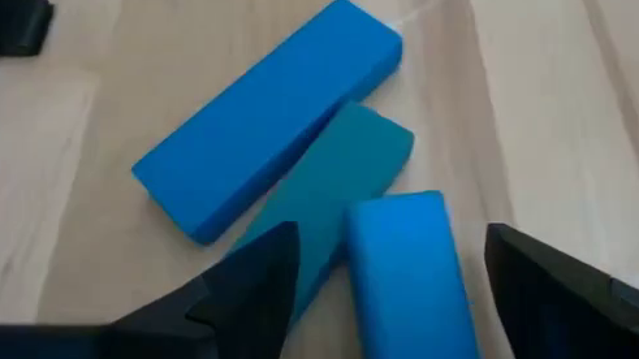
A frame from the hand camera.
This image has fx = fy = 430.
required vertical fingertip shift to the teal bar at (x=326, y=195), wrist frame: 1.2 cm up
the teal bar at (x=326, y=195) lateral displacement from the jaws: 1.8 cm to the left
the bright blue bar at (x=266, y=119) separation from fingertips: 4.7 cm
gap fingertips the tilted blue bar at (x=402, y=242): 1.5 cm
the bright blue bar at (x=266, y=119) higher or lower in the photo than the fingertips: higher
